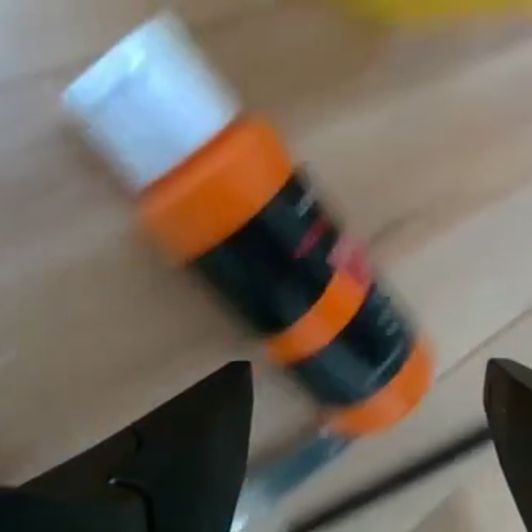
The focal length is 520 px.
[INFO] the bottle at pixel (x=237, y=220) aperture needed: 3.0 cm
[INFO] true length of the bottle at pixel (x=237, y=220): 9.9 cm
